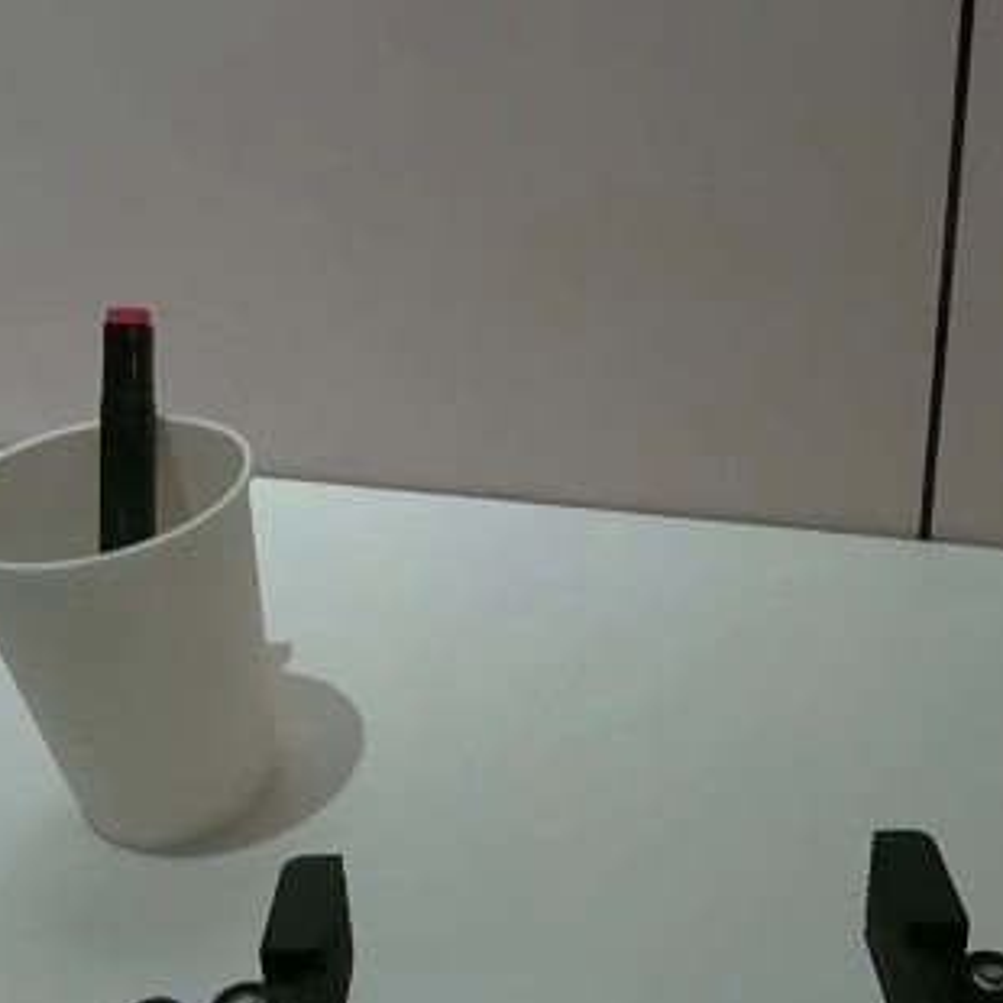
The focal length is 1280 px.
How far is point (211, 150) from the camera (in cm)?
52.7
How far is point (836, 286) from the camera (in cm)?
48.7
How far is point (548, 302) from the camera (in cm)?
52.3
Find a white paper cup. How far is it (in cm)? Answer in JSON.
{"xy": [137, 655], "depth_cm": 35.1}
